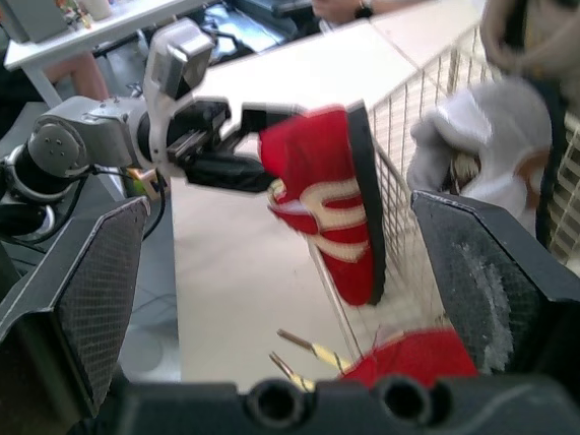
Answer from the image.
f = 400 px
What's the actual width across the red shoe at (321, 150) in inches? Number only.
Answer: 2.3
